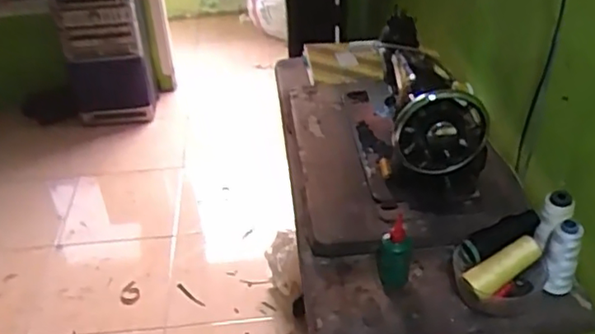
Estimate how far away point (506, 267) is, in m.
0.83
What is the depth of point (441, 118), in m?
0.90
